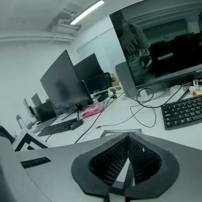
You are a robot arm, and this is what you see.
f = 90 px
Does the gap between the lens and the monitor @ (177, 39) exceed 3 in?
yes
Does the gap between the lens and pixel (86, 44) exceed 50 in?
yes
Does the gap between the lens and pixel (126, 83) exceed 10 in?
yes
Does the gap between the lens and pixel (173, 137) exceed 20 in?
no
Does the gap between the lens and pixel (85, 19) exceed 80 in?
yes
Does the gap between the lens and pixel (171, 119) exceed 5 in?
yes
